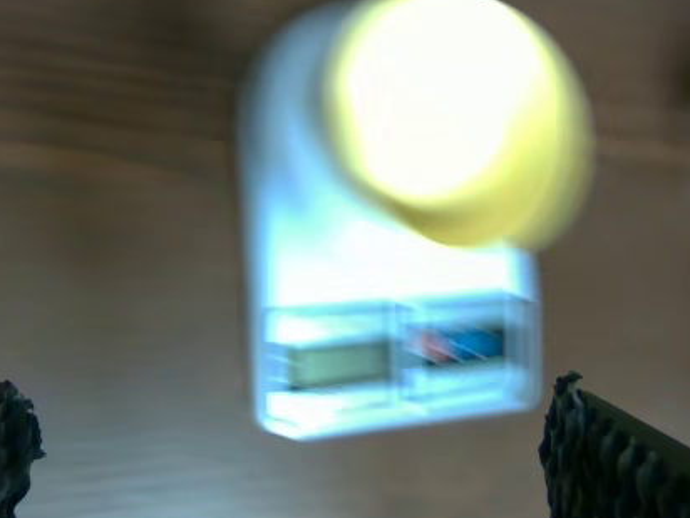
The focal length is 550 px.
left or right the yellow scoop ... Right.
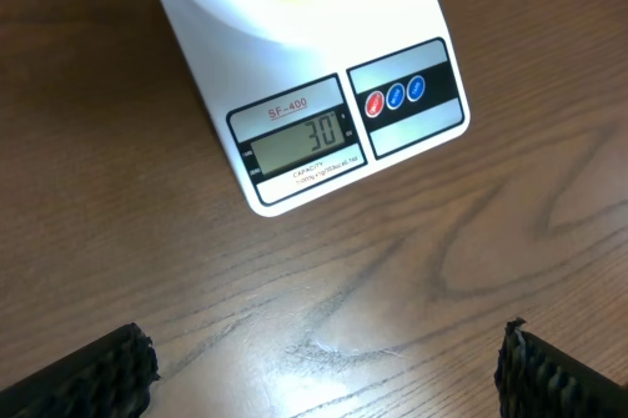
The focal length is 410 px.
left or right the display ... Left.
